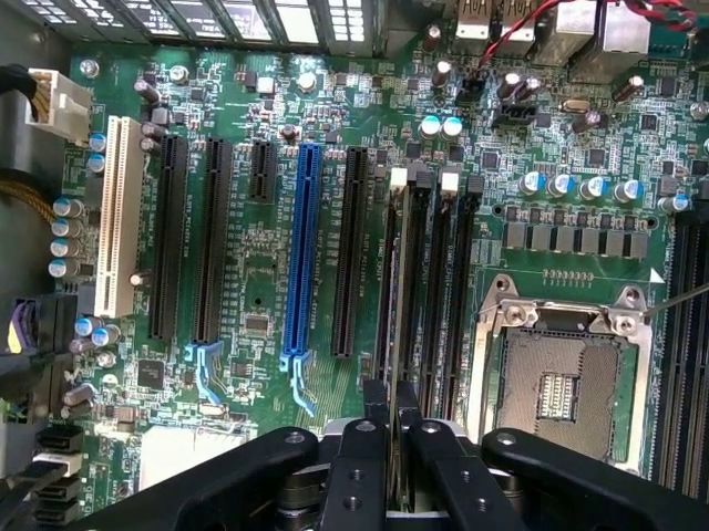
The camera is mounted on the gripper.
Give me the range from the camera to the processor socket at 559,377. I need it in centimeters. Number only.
18.8

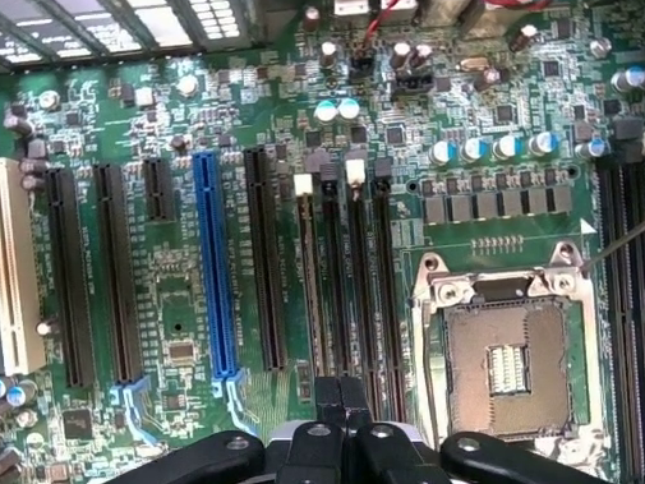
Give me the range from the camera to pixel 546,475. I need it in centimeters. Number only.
9.2

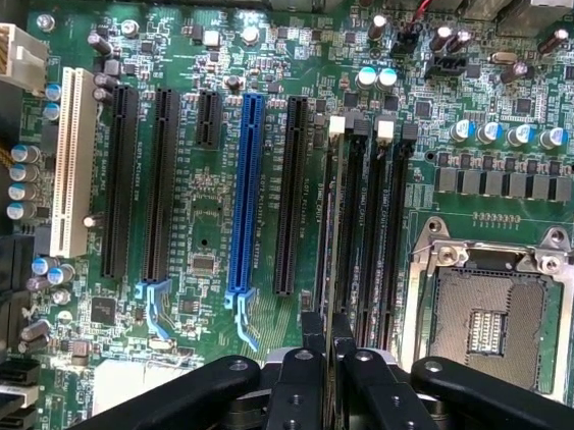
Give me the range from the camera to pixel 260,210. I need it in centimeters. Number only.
19.0

